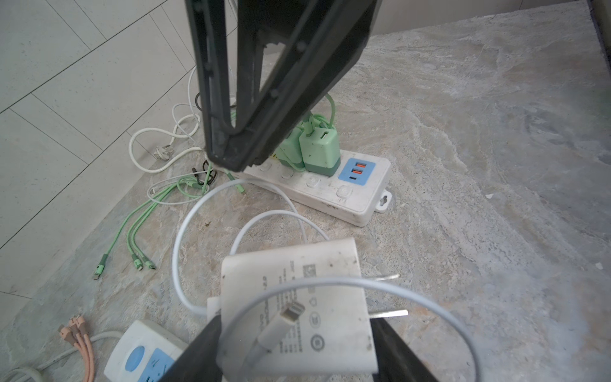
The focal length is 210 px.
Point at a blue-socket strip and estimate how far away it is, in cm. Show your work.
Location: (357, 170)
Edges: (343, 167), (370, 175)
Size in the image = √((370 - 343)² + (175 - 167)²) = 28 px
Actual size ≈ 3.3 cm
Depth = focal length × actual size / size in the image = 210 × 3.3 / 28 = 24.8 cm
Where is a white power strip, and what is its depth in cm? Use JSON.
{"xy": [347, 195], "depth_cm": 23.8}
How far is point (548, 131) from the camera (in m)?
0.24
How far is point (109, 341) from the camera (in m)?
0.27
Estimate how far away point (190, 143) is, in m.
0.49
